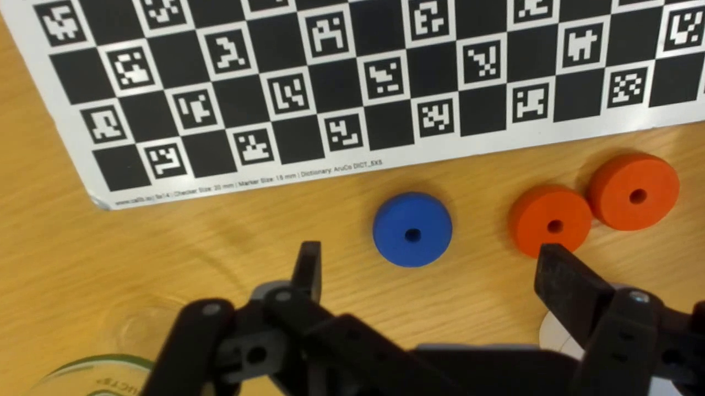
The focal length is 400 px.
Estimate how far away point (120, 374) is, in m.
0.164
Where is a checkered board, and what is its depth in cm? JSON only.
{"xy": [216, 97], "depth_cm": 16.7}
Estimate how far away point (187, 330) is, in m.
0.098
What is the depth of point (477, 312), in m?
0.220
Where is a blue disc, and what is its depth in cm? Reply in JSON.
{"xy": [412, 229], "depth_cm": 19.5}
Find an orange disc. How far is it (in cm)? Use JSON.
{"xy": [635, 185], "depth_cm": 18.2}
